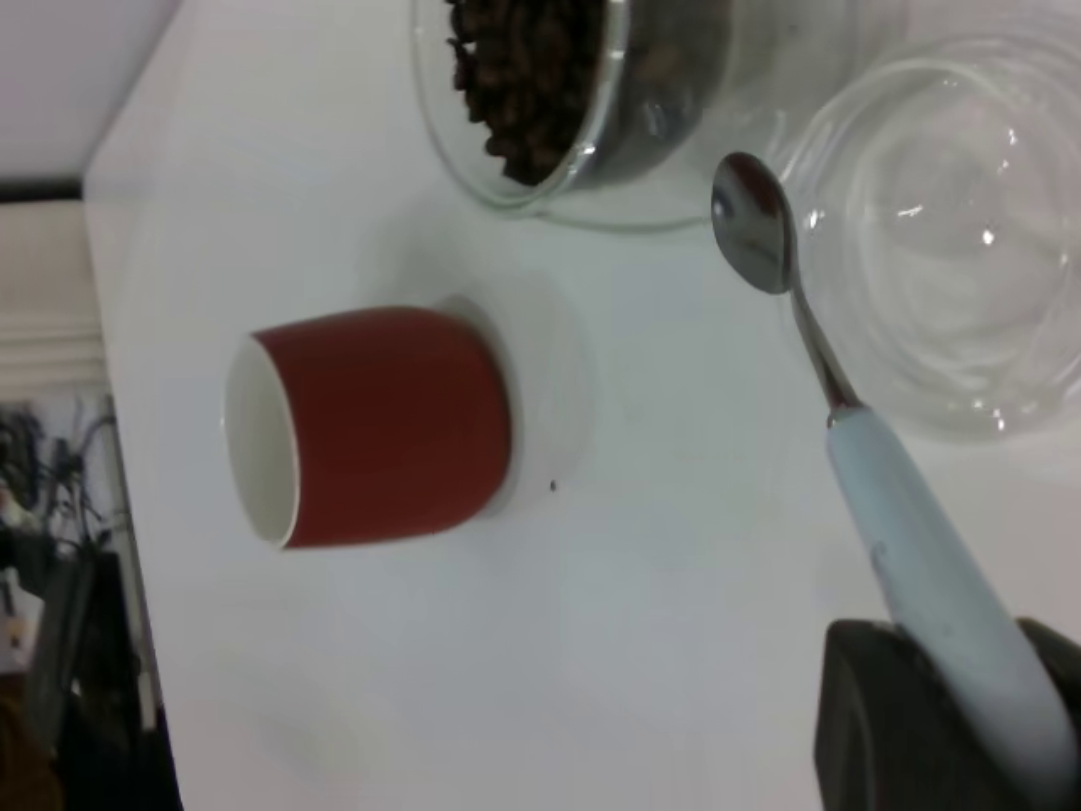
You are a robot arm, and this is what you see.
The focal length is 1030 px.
Question: Please compare the spoon @ (939, 598) and the red cup @ (369, 418) and say which is nearer to the camera.
Answer: the spoon

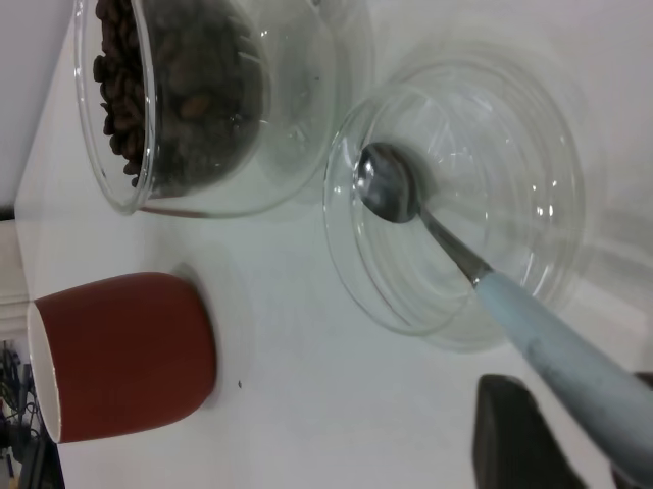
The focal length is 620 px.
Question: Please compare the red cup @ (123, 345) and the spoon @ (613, 420) and say which is nearer to the camera.
Answer: the spoon

